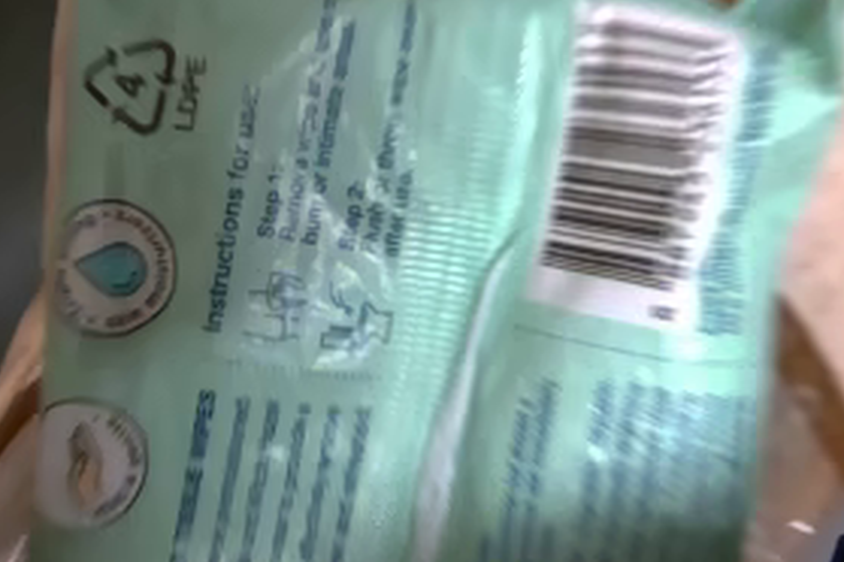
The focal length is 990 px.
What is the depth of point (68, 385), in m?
0.095
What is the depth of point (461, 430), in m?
0.095
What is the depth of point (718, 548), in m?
0.093
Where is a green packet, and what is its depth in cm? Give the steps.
Location: (446, 143)
Edge pixels: (56, 303), (761, 392)
Apparent size = sqrt((761 - 56)^2 + (392 - 303)^2) = 711 px
Actual size ≈ 6.8 cm
Depth = focal length * actual size / apparent size = 990 * 6.8 / 711 = 9.5 cm
